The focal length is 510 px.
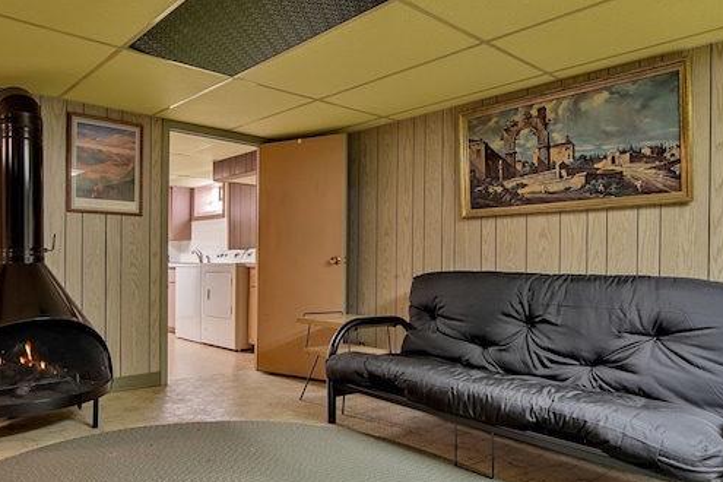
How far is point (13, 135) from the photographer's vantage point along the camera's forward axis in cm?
275

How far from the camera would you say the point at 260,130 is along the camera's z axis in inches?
168

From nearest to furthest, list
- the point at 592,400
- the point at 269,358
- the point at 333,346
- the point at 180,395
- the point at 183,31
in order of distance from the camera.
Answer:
the point at 592,400
the point at 183,31
the point at 333,346
the point at 180,395
the point at 269,358

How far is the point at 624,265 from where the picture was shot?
9.15 feet

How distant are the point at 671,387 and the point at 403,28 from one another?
191 cm

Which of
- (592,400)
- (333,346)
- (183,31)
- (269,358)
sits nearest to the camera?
(592,400)

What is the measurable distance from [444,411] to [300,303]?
86.4 inches

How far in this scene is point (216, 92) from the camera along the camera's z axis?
3.28 meters

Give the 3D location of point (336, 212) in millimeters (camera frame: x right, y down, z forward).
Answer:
(-208, -228, 4158)

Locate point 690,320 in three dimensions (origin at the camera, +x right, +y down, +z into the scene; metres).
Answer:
(1.36, 0.33, 2.14)

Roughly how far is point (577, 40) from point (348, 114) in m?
1.71

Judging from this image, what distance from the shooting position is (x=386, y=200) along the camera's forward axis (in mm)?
4032

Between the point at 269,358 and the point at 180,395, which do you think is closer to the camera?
the point at 180,395

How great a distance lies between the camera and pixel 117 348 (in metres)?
3.62

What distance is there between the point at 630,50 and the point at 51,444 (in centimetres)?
353

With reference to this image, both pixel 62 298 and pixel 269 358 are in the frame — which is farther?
pixel 269 358

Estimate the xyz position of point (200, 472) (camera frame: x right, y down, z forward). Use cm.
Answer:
(-71, 102, 216)

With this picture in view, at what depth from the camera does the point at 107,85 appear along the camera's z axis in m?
3.11

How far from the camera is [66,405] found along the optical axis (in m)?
2.48

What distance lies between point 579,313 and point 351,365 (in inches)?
46.7

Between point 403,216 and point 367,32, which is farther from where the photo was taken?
point 403,216

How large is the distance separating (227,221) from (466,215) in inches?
154

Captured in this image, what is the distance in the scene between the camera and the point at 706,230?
253cm
